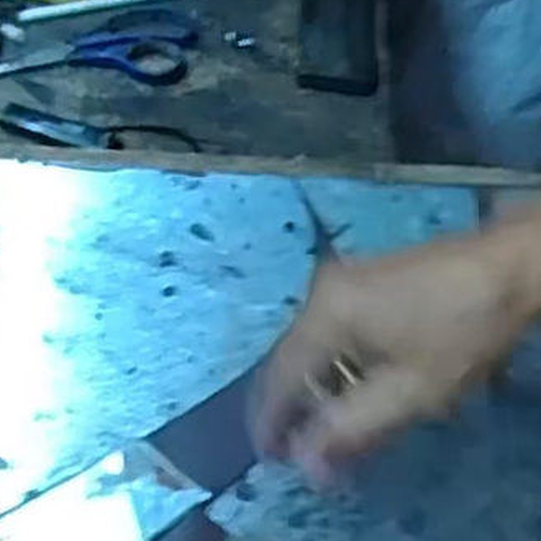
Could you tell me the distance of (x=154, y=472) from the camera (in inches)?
19.47

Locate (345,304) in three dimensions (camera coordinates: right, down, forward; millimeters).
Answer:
(30, 13, 401)

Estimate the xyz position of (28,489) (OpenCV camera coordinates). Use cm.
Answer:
(-12.1, 10.9, 49.2)

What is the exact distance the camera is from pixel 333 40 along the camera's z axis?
701mm

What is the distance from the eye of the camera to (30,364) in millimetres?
529

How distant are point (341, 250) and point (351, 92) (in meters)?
0.16

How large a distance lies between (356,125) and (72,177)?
0.21m

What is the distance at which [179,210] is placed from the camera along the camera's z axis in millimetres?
588

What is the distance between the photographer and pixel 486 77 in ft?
4.22

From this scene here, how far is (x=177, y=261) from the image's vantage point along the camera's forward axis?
572 millimetres

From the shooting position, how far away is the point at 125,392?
1.728 ft

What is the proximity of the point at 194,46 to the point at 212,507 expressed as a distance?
0.35 meters

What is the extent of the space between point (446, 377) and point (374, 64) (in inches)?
14.35

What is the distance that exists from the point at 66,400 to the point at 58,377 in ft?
0.05

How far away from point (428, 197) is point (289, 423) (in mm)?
223

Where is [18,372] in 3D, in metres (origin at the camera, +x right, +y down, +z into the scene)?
(-0.136, 0.055, 0.526)

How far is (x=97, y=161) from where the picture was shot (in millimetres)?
613

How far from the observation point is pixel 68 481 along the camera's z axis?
0.49 metres
